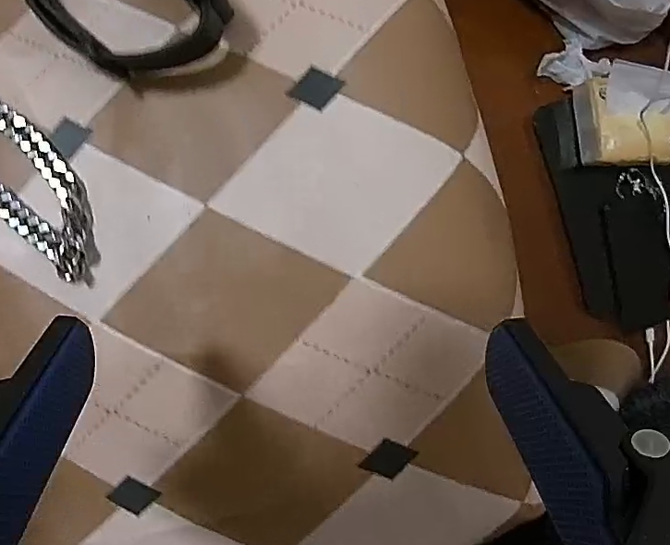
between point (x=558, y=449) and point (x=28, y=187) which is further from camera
point (x=28, y=187)

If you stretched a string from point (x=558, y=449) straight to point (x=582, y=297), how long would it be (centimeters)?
61.5

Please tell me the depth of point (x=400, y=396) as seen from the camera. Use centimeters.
17.7

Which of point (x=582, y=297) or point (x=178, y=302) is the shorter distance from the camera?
point (x=178, y=302)

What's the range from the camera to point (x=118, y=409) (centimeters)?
17.1

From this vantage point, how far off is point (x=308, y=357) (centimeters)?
17.5

